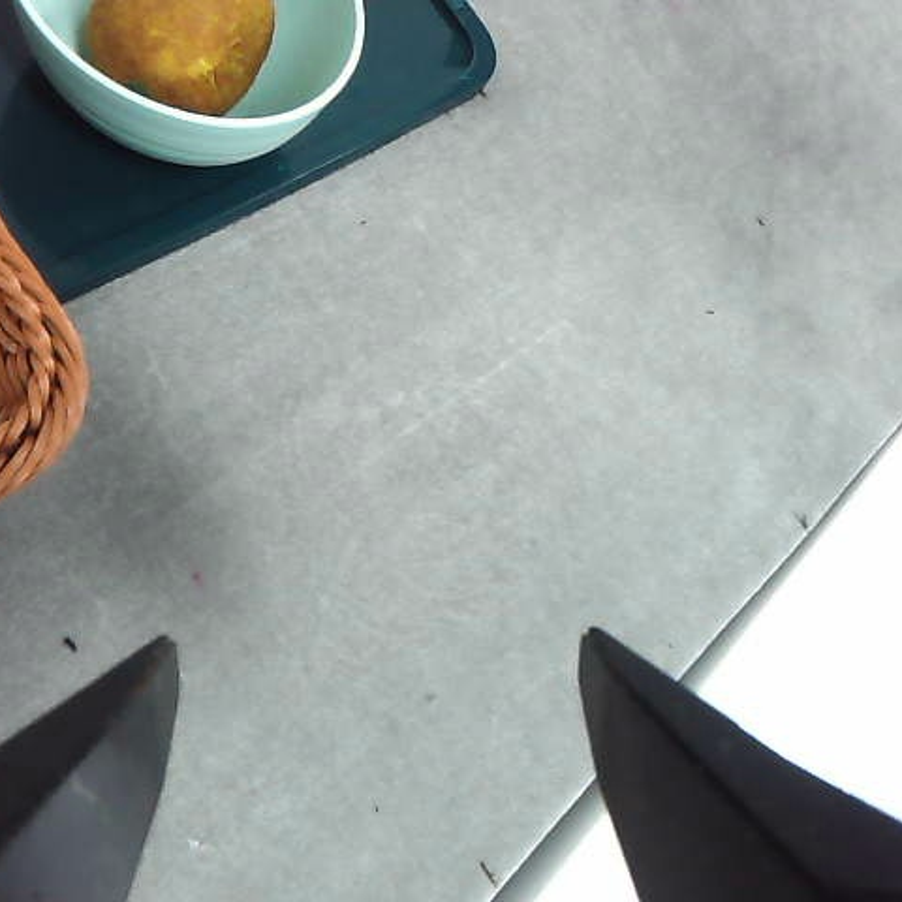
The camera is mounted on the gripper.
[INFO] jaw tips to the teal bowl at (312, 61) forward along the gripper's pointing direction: 0.243 metres
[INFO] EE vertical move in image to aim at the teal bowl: up
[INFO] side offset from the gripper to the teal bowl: left 0.027 metres
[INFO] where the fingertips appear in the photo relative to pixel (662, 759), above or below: above
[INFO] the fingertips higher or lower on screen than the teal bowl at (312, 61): lower
